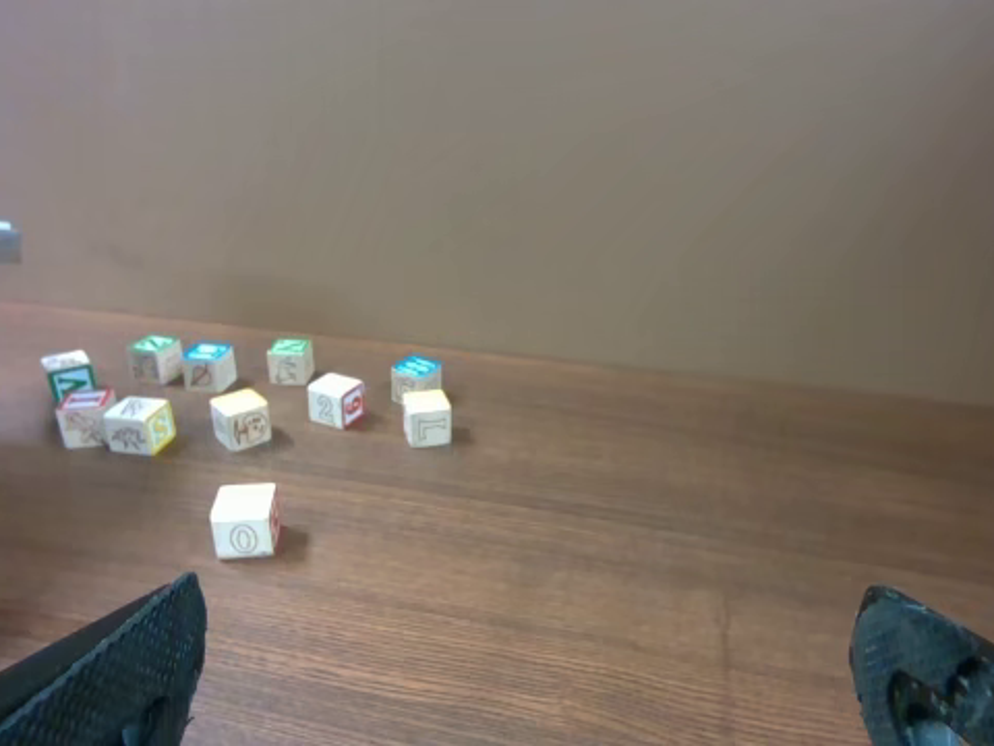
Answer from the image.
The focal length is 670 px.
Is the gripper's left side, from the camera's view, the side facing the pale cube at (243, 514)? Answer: yes
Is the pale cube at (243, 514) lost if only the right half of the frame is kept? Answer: yes
